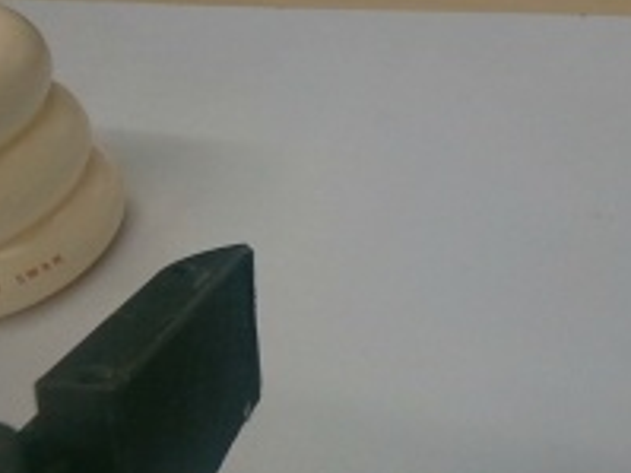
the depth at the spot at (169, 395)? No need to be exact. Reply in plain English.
Looks like 8 centimeters.

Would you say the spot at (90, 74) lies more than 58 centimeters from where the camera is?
No.

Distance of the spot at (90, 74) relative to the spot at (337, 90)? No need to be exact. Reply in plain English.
About 17 centimeters.

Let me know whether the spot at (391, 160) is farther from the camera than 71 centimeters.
No.

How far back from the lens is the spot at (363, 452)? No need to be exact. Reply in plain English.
That's 22 centimeters.

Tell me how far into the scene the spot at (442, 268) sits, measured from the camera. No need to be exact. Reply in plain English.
Depth: 26 centimeters.

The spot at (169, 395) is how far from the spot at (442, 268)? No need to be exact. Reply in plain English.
Roughly 20 centimeters in a straight line.

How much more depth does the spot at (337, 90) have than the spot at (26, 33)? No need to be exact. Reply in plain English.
Roughly 10 centimeters.

